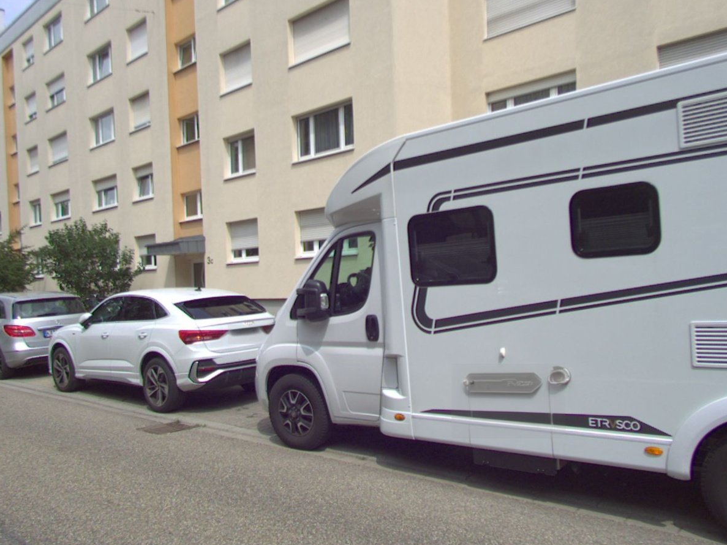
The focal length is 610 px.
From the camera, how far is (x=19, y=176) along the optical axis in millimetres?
33493

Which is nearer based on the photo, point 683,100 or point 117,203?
point 683,100

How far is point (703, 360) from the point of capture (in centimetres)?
360

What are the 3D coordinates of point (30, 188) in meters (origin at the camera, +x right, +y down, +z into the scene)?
(-18.06, -4.44, 32.35)

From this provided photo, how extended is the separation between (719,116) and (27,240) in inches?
1408

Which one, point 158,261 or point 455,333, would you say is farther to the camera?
point 158,261

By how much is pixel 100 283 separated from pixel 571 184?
872 inches

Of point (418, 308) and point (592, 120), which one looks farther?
point (418, 308)

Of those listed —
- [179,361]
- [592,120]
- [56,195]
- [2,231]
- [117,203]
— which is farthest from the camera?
[2,231]

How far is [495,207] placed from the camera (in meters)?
4.36

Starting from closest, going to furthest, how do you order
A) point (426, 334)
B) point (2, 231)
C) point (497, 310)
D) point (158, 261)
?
point (497, 310) → point (426, 334) → point (158, 261) → point (2, 231)

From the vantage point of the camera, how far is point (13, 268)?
2867 cm

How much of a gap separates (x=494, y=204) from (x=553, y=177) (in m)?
0.45

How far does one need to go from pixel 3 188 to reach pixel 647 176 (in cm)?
3956

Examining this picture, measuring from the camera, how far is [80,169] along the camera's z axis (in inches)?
1105

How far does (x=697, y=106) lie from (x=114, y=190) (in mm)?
26056

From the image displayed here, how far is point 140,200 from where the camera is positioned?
81.3ft

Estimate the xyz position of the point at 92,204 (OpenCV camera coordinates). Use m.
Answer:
(-12.39, -3.00, 27.32)

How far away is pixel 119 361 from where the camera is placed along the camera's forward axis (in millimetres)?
8236

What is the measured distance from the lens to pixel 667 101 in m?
3.67

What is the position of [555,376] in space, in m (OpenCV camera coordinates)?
(1.27, 0.67, 4.10)

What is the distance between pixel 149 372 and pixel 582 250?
5.91 meters

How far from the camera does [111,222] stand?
26.1 metres
